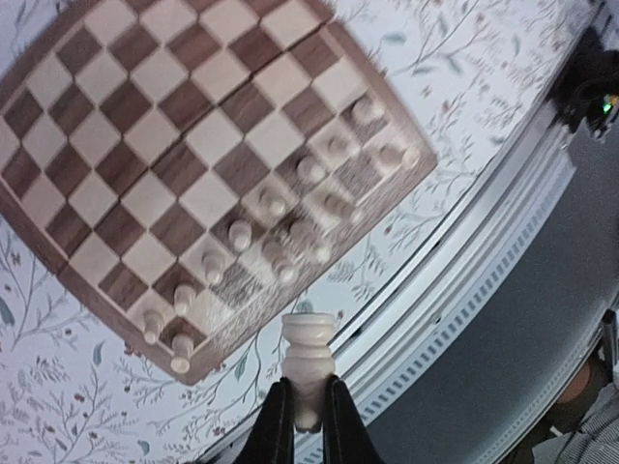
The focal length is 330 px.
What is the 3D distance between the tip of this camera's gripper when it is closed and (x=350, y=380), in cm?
24.8

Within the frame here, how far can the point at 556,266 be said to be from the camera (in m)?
0.369

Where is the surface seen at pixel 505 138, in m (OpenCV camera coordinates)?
(0.210, -0.094, 0.298)

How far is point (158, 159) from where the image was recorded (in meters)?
0.201

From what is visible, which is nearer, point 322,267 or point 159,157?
point 159,157

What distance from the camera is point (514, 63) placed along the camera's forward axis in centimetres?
28.3

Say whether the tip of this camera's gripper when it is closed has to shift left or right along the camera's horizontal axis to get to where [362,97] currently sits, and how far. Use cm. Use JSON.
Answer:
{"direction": "right", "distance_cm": 4.0}

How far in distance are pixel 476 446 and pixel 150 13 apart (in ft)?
2.323

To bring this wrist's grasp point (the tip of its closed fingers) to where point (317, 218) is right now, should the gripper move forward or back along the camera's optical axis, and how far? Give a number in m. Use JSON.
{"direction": "forward", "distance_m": 0.146}

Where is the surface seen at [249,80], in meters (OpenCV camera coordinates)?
(-0.039, -0.098, 0.204)

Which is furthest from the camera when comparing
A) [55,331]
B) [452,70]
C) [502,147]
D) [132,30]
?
[502,147]

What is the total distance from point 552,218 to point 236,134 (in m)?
0.392

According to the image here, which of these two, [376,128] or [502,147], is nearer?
[376,128]

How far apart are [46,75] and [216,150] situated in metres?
0.142

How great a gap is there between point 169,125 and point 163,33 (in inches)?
2.58

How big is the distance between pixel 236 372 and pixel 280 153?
0.653ft

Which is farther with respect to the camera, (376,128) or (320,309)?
(320,309)

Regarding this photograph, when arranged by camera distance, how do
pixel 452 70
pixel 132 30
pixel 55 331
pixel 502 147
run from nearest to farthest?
pixel 132 30 < pixel 55 331 < pixel 452 70 < pixel 502 147

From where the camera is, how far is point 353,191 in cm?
24.2

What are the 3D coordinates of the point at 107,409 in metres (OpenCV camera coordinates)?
(-0.200, 0.183, 0.255)

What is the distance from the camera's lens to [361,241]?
0.919 ft

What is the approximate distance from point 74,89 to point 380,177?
233 millimetres

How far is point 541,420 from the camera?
0.598 m

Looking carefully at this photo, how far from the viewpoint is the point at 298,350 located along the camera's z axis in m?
0.092

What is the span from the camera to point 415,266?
302 millimetres

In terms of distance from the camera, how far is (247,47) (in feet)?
0.650

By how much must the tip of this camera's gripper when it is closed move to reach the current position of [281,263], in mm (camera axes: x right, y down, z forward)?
(-19, -25, 145)
